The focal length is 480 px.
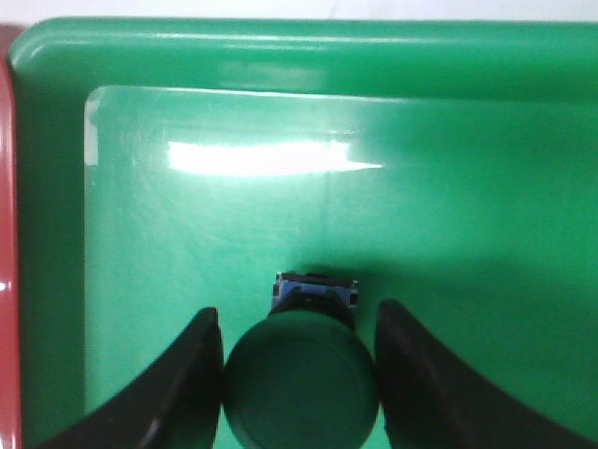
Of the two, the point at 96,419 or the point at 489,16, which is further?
the point at 489,16

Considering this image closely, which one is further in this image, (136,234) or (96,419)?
(136,234)

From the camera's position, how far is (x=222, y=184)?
0.632ft

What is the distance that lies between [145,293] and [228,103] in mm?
87

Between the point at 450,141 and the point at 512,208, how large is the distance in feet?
0.107

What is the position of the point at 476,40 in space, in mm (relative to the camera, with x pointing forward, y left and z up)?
(143, -53, 55)

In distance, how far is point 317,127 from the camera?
0.182 meters

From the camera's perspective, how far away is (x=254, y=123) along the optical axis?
18.7 centimetres

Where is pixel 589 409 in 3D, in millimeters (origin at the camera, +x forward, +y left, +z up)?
(176, -105, -67)

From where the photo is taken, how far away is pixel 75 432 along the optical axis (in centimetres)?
6.8

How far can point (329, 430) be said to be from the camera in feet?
0.348

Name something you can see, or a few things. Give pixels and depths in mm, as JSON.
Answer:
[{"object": "green button", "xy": [299, 387], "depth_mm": 107}]

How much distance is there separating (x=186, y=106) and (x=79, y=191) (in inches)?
2.30

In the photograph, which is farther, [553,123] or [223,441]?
[223,441]

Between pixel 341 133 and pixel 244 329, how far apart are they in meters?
0.088

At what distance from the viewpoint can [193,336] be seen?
0.317 feet

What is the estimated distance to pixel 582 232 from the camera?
17.0cm

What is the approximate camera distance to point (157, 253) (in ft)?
0.660
